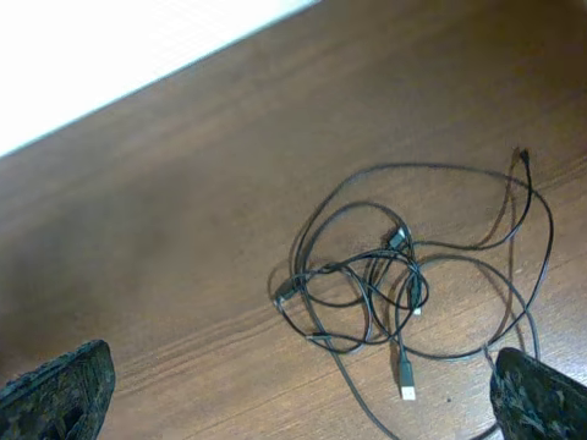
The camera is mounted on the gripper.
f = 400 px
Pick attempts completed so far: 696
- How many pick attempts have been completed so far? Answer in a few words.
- 696 pick attempts
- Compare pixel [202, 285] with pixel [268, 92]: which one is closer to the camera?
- Pixel [202, 285].
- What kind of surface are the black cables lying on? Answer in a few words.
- a brown wooden surface
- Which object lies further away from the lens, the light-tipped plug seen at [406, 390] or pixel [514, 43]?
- Pixel [514, 43].
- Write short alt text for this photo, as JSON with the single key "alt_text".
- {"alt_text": "Tangled black cables on a brown wooden surface, with dark gripper fingers at the lower corners"}
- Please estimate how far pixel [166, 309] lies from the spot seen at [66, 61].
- Roughly 36.3 centimeters.
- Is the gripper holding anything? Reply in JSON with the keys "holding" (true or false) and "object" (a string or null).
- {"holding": false, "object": null}
